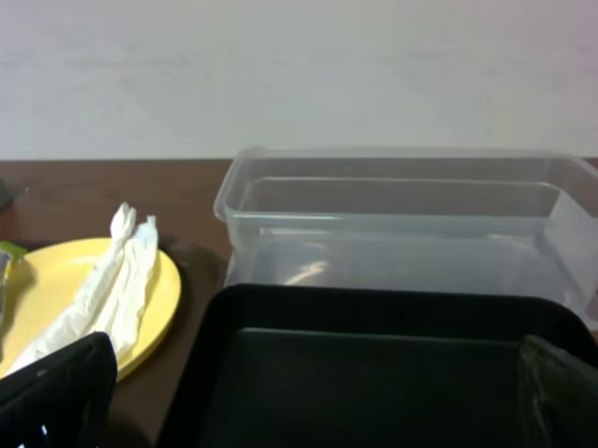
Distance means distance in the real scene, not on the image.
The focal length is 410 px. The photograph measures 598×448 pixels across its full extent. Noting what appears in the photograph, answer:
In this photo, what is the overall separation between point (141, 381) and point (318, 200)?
22.5 centimetres

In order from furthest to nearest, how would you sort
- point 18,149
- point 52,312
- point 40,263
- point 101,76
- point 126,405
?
point 18,149, point 101,76, point 40,263, point 52,312, point 126,405

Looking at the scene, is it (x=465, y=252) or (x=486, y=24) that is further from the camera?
(x=486, y=24)

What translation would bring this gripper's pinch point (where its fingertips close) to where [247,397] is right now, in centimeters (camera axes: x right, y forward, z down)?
(-3.8, 18.4, 8.5)

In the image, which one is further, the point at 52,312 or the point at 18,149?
the point at 18,149

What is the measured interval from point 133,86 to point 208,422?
18.70 inches

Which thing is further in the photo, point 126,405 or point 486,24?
point 486,24

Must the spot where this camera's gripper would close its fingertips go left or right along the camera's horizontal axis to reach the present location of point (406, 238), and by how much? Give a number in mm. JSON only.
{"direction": "right", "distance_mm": 77}

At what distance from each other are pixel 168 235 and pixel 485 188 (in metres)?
0.338

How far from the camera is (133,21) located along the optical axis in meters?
0.525

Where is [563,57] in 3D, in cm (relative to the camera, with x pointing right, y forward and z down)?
(36.8, 54.6, -23.1)

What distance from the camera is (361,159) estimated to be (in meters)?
0.390

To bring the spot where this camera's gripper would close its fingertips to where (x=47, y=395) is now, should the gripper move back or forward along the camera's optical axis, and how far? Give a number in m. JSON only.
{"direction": "back", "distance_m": 0.022}

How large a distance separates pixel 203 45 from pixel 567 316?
511 millimetres

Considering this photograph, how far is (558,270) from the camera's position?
1.162ft

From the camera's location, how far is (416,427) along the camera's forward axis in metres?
0.258

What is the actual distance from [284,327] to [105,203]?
31.4 cm

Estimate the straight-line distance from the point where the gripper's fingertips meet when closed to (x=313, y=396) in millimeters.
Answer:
203

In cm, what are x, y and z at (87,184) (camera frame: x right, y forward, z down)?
(-28.7, 55.4, -5.3)

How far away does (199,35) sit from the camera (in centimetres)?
53.3

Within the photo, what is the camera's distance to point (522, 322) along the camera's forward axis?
0.307 metres

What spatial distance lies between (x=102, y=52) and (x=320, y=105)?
303 millimetres

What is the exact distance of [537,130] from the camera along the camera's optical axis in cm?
60.1

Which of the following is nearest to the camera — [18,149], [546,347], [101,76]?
[546,347]

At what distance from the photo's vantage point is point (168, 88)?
0.570 meters

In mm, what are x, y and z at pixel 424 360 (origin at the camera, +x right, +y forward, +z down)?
(95, 303, 103)

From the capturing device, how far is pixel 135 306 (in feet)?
1.117
